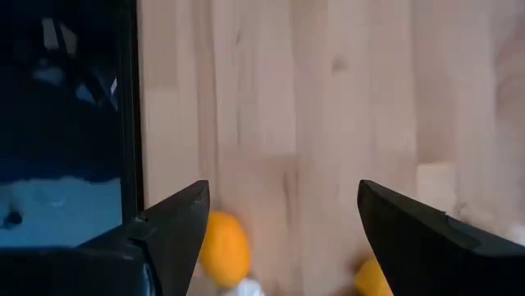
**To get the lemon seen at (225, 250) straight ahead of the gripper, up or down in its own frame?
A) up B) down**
B

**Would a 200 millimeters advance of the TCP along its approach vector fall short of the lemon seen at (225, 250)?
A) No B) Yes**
A

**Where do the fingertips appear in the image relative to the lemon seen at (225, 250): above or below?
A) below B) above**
B

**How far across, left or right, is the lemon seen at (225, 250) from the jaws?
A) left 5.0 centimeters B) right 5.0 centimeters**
A

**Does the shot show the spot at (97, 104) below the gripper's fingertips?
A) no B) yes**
A

